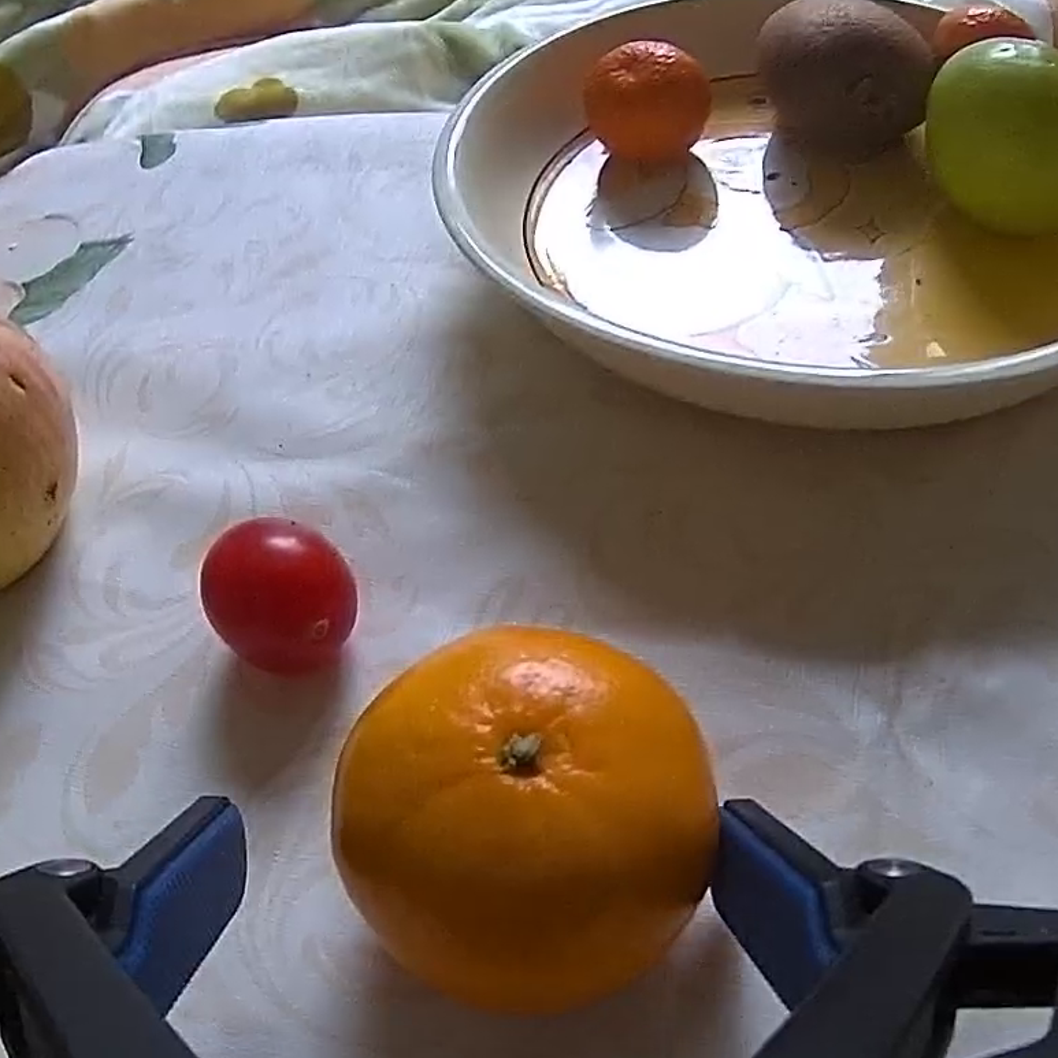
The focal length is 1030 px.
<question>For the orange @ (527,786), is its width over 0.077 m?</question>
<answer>no</answer>
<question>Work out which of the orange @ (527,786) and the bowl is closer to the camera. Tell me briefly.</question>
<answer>The orange is closest.</answer>
